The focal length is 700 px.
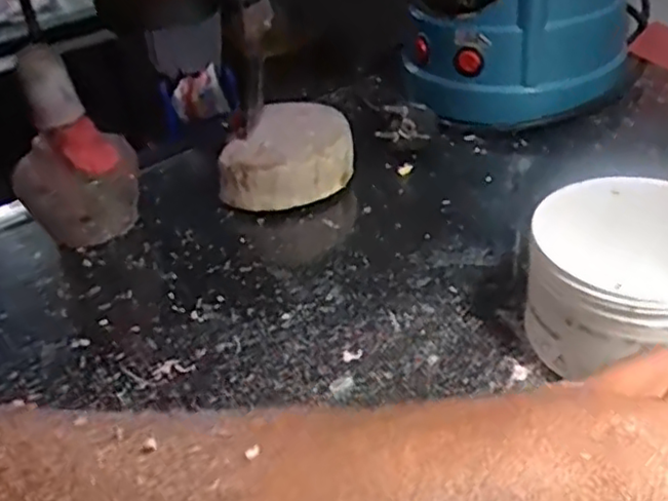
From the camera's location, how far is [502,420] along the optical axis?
0.628 feet

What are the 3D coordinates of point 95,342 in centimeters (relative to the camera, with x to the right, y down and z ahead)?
(-12.7, 4.9, 37.4)

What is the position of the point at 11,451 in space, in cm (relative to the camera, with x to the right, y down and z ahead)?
(-10.5, 6.5, 22.8)

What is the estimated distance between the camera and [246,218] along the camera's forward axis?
451mm

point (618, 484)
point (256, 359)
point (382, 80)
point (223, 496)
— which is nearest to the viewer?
point (618, 484)

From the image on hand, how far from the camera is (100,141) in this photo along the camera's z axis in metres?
0.44

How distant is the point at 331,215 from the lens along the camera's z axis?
0.46 meters

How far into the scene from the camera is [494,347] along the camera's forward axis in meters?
0.34

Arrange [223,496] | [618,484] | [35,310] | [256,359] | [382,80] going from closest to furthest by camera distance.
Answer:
[618,484] < [223,496] < [256,359] < [35,310] < [382,80]

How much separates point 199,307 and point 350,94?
0.887ft

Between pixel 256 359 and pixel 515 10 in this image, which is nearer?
pixel 256 359

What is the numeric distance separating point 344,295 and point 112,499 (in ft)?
0.64

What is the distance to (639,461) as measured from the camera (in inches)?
6.63

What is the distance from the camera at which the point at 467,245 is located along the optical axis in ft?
1.34

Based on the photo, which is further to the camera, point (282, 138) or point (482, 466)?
point (282, 138)

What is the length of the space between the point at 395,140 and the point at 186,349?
0.703 feet

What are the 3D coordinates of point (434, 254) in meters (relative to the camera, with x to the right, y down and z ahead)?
(0.058, 0.002, 0.404)

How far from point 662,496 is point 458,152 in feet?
1.18

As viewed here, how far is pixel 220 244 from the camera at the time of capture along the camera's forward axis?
436 millimetres

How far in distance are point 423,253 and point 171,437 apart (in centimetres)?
22.1

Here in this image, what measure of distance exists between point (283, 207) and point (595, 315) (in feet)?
0.75

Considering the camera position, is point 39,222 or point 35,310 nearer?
point 35,310

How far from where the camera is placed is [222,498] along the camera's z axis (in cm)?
19.8
